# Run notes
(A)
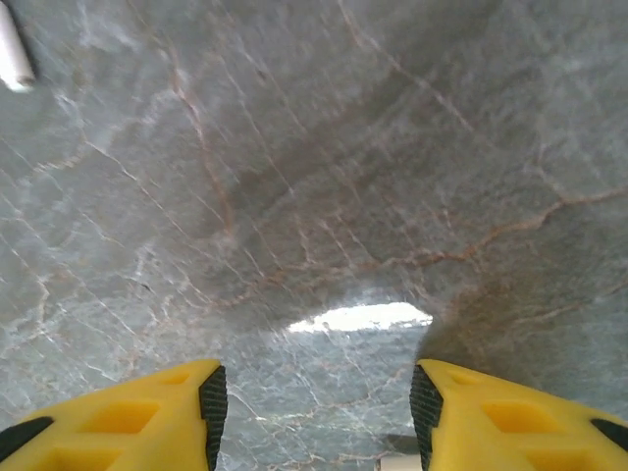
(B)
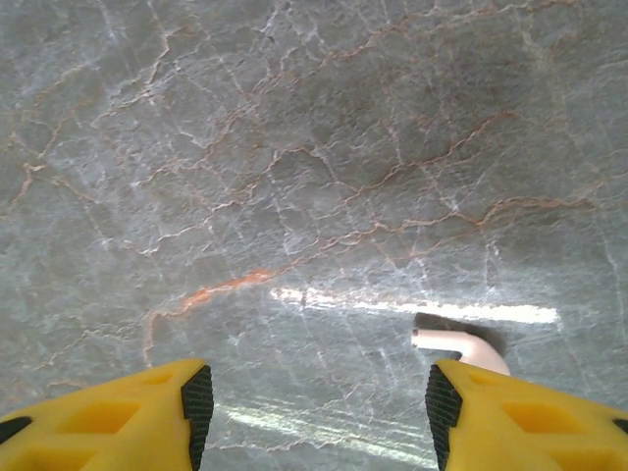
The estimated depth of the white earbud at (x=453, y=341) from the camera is 0.133 metres.
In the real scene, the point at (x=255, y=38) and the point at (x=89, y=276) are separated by 0.146 metres, point to point.
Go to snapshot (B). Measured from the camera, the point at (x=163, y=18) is 0.137 metres away.
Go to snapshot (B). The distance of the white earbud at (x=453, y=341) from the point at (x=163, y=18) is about 0.155 metres.
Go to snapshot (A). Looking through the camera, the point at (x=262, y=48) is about 0.074 metres away.
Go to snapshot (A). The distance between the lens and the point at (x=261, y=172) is 0.084 metres.
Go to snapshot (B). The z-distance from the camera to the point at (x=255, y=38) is 0.128 metres.
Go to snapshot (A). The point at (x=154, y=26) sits 0.079 metres from the camera.
